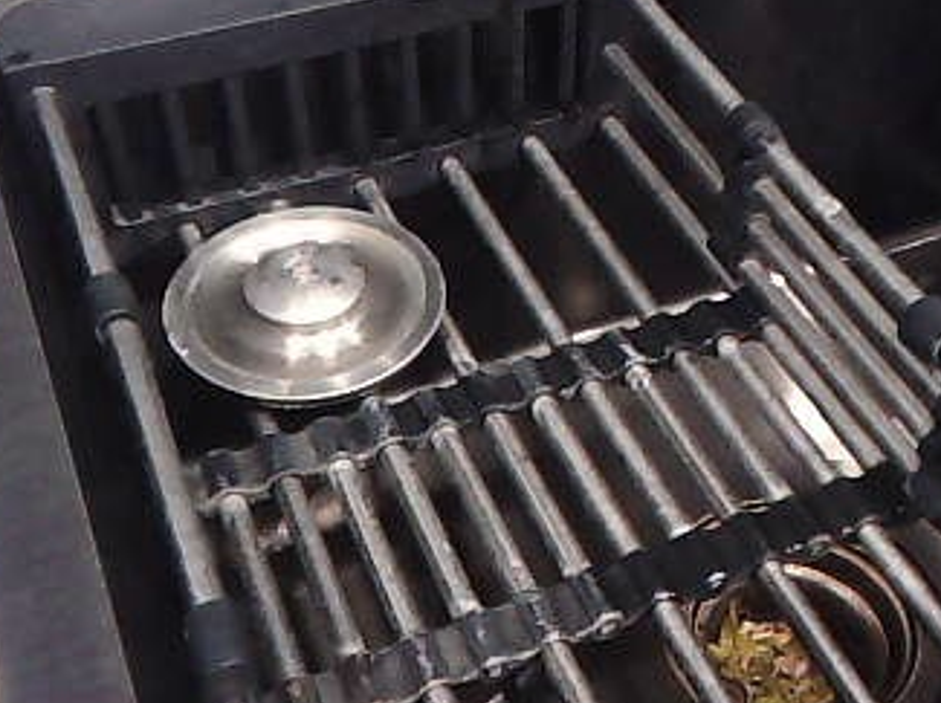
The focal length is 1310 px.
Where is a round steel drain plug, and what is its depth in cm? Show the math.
Location: (296, 305)
Opposite edges: (168, 339), (438, 272)
Size in pixels = √((438 - 168)² + (339 - 272)²) = 278 px
True size ≈ 8.6 cm
Distance from the camera = focal length × true size / size in pixels = 1310 × 8.6 / 278 = 40.5 cm
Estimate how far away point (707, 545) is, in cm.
36.0
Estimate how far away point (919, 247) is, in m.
0.646
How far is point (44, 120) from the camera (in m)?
0.388
